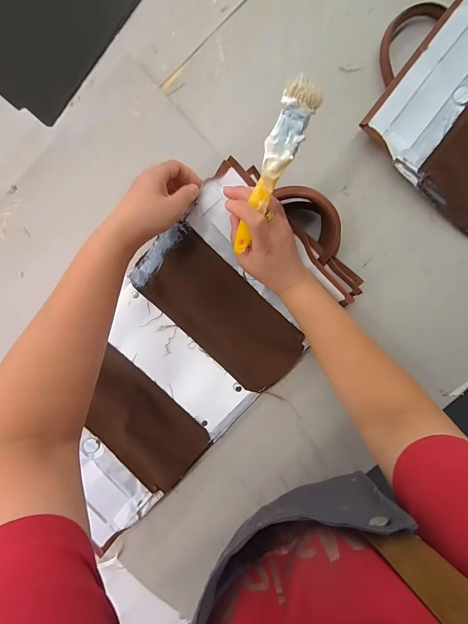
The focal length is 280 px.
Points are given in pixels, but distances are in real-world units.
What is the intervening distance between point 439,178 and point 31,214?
0.571m

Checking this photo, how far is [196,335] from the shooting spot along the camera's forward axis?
402 millimetres

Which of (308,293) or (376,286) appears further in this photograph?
(376,286)

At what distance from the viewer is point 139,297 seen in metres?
0.396

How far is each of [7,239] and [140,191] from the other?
0.278 metres

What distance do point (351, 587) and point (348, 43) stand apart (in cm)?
55.6

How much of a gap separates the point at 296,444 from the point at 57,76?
621 millimetres

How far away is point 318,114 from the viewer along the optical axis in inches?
14.41

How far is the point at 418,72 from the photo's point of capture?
0.344 metres

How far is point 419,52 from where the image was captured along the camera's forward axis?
1.125ft

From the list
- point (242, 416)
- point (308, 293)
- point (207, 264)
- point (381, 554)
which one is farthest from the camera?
point (242, 416)

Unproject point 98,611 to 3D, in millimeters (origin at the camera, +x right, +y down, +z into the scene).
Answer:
(-73, 160, 154)

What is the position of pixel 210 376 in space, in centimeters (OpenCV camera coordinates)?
(-3.5, 9.3, 41.0)

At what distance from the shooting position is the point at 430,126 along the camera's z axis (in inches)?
14.04

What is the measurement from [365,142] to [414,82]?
8.3 centimetres

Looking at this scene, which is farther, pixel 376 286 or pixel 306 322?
pixel 376 286

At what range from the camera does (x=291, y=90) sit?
0.676ft

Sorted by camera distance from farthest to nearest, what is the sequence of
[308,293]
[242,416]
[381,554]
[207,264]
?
[242,416] > [207,264] > [308,293] > [381,554]

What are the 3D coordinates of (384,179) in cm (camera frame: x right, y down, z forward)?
(20.1, -17.7, 37.2)

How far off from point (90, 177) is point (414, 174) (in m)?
0.438

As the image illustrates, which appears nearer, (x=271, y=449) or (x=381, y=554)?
(x=381, y=554)

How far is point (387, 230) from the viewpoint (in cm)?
38.8

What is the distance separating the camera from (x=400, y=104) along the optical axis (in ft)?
1.141
